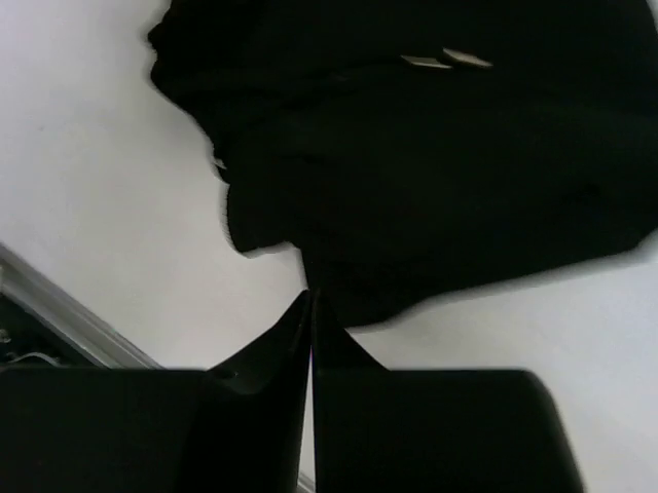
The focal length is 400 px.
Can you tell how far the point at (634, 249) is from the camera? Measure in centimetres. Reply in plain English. Maybe 22.4 centimeters.
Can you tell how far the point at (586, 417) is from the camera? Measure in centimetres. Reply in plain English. Maybe 26.1 centimeters.
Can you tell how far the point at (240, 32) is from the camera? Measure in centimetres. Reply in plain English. Maybe 25.5 centimeters.
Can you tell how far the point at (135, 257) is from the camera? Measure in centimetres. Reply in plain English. Maybe 35.0 centimeters.
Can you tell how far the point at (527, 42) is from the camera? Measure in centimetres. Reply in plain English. Maybe 20.9 centimeters.
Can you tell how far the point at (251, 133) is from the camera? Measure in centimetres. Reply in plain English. Maybe 26.1 centimeters.
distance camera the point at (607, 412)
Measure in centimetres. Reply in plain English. 25.6 centimeters from the camera.
